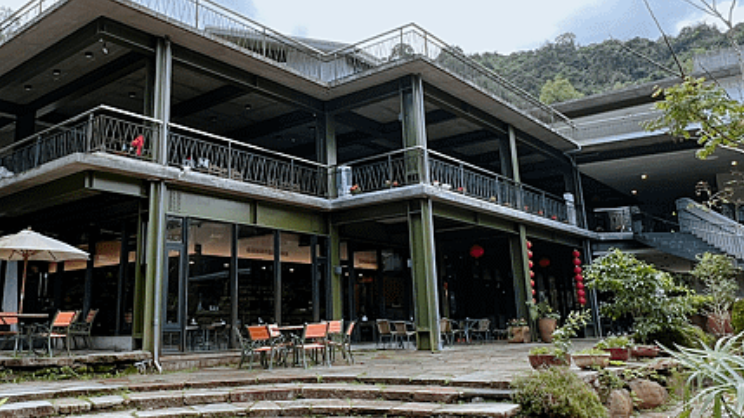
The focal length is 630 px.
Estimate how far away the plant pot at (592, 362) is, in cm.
587.9
